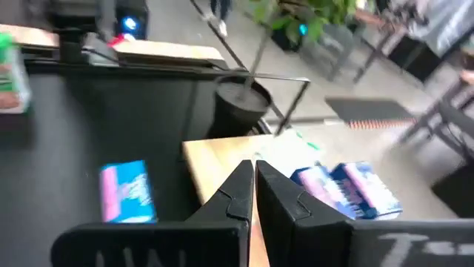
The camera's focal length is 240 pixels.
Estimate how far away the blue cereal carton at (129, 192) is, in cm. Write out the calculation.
Physical size ≈ 4.2 cm
Edge pixels: (102, 194), (149, 191)
Size in the image = √((149 - 102)² + (194 - 191)²) = 47 px
Distance from the camera = focal length × physical size / size in the image = 240 × 4.2 / 47 = 21.4 cm
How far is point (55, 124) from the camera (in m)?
0.405
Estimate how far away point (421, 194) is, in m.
2.016
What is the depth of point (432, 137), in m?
2.863
